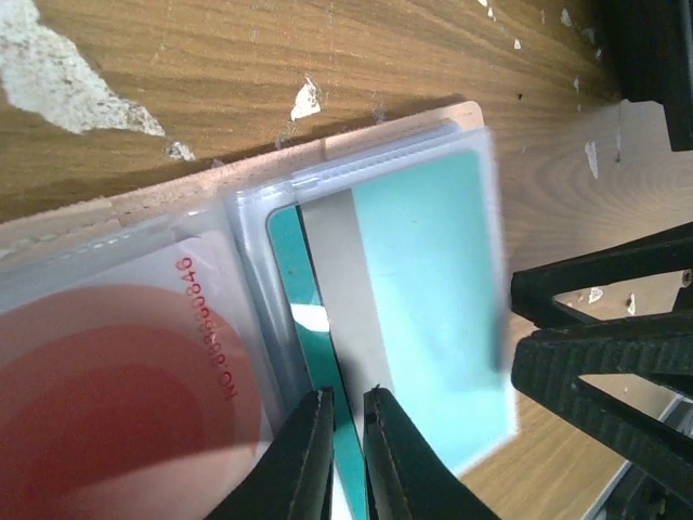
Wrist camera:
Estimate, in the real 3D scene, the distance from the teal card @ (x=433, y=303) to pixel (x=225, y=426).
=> 0.057 m
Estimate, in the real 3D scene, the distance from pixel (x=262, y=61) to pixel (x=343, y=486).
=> 0.097 m
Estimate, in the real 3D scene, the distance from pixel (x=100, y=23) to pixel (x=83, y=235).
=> 0.033 m
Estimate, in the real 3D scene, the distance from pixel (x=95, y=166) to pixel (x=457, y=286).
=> 0.085 m
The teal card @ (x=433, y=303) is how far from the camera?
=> 0.107 m
